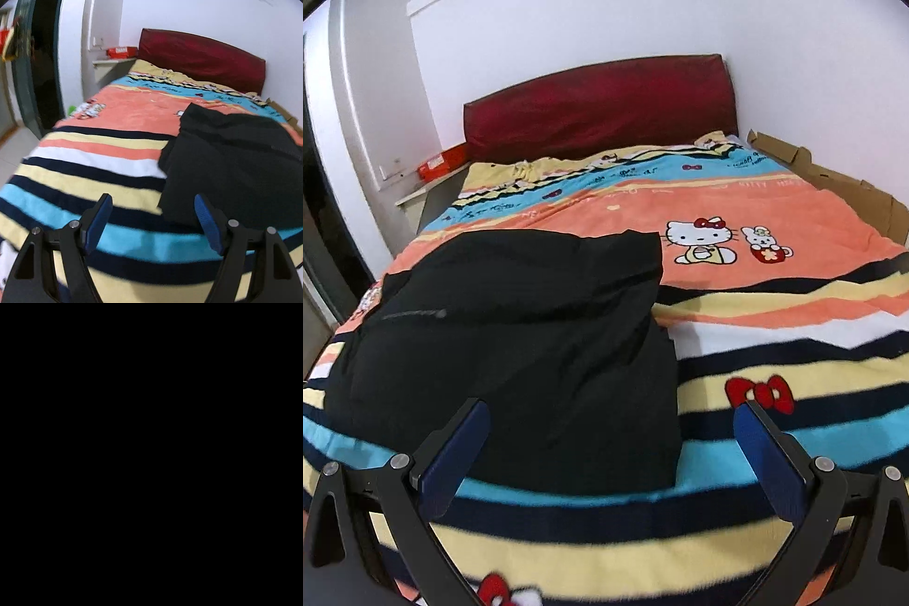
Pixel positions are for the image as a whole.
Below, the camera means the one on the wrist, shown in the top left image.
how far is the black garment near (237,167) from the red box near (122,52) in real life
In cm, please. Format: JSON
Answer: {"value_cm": 142.3}
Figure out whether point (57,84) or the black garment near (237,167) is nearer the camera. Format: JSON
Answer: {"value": "black garment near (237,167)"}
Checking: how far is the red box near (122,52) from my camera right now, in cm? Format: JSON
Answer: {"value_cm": 113.1}
